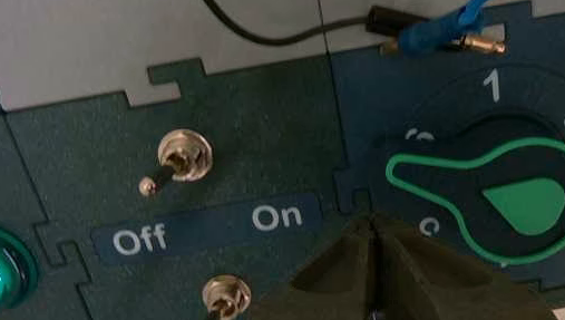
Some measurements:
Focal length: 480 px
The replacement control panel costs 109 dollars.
Q: Tell me how far into the scene the spot at 76,119 sits, measured from the camera.
A: 15.4 centimeters.
Q: Can you tell me whether the spot at 424,194 or the spot at 312,197 is closer to the camera?
A: The spot at 424,194.
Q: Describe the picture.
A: A dark gripper is in front of a panel of interlocking pieces with metal toggle switches, a green-outlined dial and a wire with a blue-wrapped connector.
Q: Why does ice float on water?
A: Ice floats because it is less dense than liquid water.
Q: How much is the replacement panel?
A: 109 dollars
Q: So is the spot at 531,138 further from the camera than 7 centimeters, would you say?
A: Yep.
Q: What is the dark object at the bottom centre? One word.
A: Gripper
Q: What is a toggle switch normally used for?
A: It is used to turn an electrical circuit on or off.
